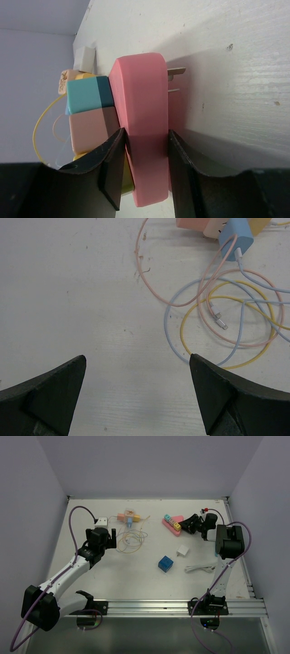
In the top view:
In camera coordinates, point (177, 94) has a depth of 151 mm.
The range from the camera to the pale pink plug at (90, 129) is 165 mm.
From the viewpoint of this photo, point (202, 122) is 129 mm away.
From the pale pink plug at (90, 129) to the teal plug at (88, 93) it is 38 mm.
Measured in 3D, the distance from the pink socket at (138, 82) to point (239, 165) is 79 mm.
Between the teal plug at (88, 93) and the pink socket at (138, 82), the one closer to the camera is the pink socket.
From where the picture was taken, point (114, 7) is about 265 mm away.
The distance from the camera to point (220, 149) is 117 mm.
